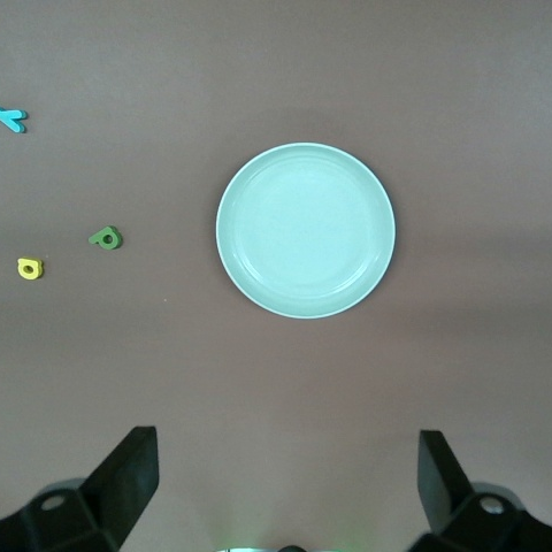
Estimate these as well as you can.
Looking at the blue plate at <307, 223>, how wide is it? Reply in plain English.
About 7.7 inches, judging by the image.

